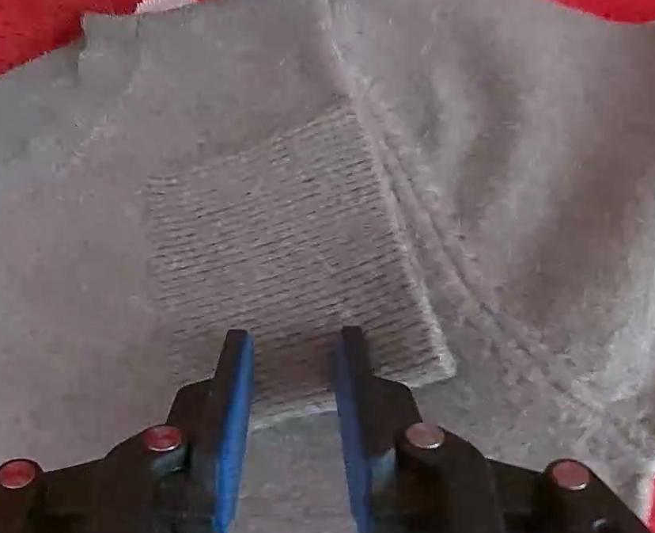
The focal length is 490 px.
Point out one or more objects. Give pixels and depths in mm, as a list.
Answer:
- sweater (583, 158): 139 mm

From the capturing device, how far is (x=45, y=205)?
173 mm

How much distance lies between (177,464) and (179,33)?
16.5 cm

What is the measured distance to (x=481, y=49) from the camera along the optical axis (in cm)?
15.1

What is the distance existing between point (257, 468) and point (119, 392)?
5.4 cm

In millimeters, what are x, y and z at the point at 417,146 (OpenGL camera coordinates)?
(29, 38, -150)

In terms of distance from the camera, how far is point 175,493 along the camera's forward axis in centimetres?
7.5

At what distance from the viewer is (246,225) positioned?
150 millimetres

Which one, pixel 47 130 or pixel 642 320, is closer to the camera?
pixel 642 320

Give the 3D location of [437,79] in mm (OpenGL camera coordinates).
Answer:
(38, 62, -152)

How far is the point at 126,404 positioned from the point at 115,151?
9.5 cm

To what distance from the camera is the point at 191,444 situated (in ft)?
0.273

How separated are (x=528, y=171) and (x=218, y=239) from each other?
100 mm

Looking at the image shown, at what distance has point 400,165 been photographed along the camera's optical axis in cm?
14.9

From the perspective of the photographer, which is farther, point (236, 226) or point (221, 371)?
point (236, 226)

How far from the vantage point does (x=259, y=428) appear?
0.142 meters

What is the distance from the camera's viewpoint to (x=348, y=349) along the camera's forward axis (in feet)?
0.384
